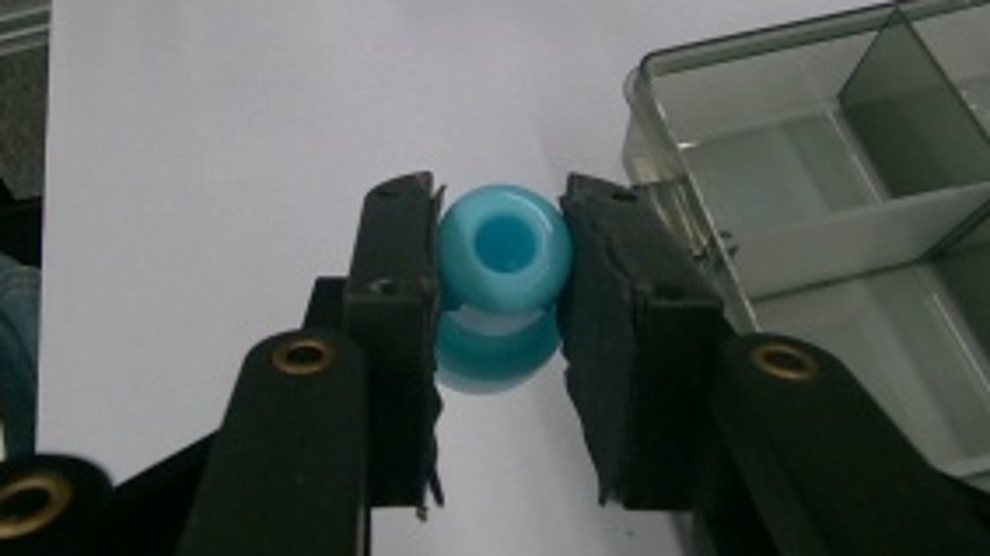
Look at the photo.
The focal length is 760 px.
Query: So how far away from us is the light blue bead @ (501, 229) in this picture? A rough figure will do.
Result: 8 centimeters.
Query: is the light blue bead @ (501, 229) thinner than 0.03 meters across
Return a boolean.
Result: True
